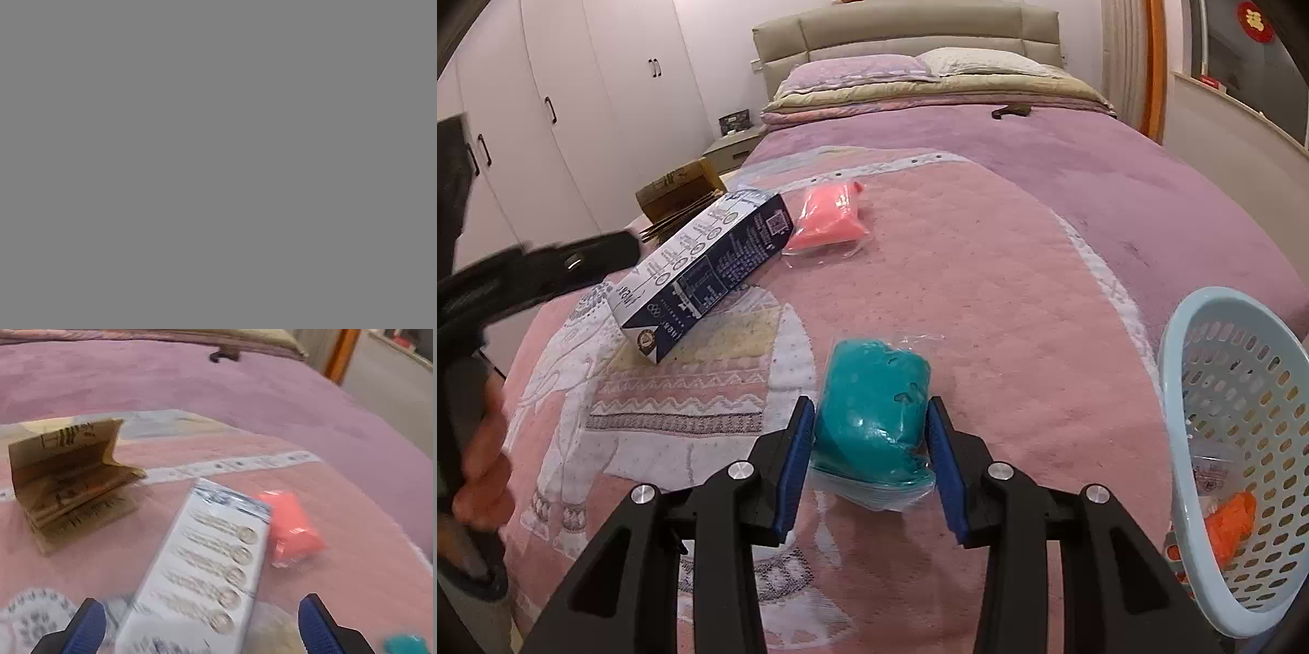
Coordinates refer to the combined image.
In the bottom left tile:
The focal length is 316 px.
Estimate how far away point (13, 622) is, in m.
0.14
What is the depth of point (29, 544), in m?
0.18
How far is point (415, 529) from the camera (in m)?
0.67
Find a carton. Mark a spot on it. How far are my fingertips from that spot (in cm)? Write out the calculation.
Where the fingertips would meet: pixel (202, 603), depth ≈ 13.1 cm
Carton: pixel (198, 592), depth ≈ 14.4 cm
Forward = object depth − fingertip depth = 14.4 − 13.1 = 1.3 cm
Right of the fingertips ≈ -0.2 cm
Down from the fingertips ≈ -0.2 cm
Straight-line distance = √(forward² + right² + down²) = √(1.3² + (-0.2)² + (-0.2)²) = 1.3 cm
